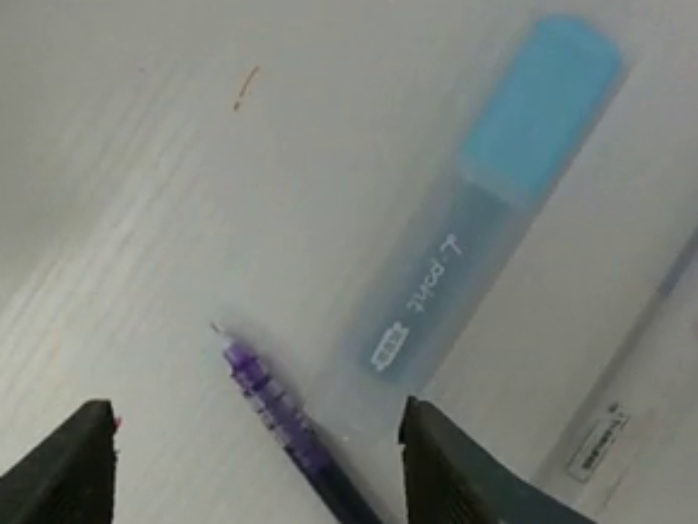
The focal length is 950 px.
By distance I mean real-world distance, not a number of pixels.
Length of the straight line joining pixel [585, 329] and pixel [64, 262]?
5.5 inches
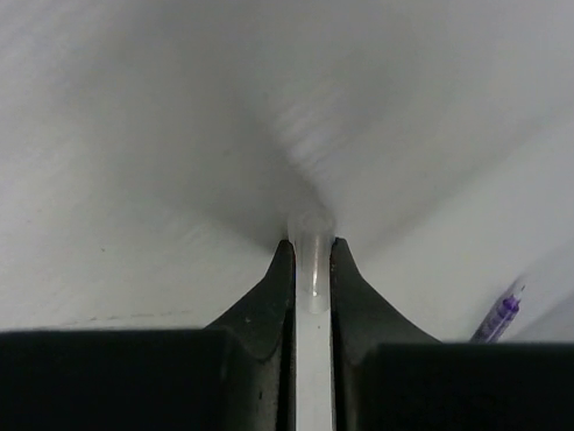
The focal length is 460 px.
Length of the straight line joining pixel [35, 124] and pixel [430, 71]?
3.9 inches
